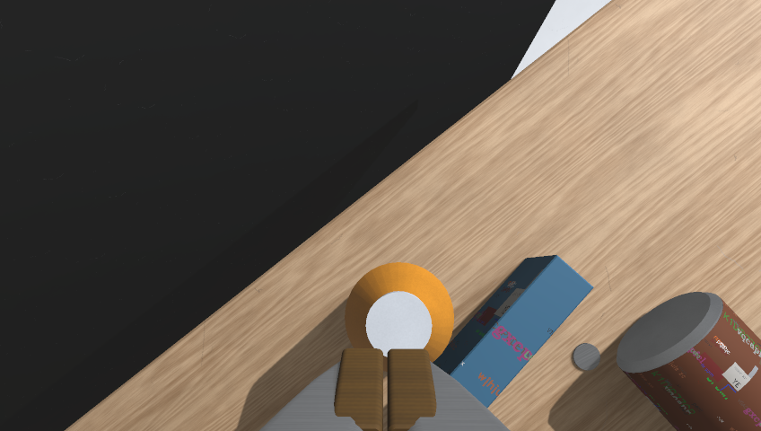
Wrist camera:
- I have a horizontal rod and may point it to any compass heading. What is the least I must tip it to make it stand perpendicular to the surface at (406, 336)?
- About 90 deg.
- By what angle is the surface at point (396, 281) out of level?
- About 59 deg.
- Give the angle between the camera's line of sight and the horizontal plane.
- About 83 deg.
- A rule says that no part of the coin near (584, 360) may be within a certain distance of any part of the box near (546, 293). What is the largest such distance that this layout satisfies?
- About 0.04 metres.
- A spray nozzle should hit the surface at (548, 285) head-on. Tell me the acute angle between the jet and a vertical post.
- About 0 deg.
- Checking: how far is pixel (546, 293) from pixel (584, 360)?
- About 0.10 metres.
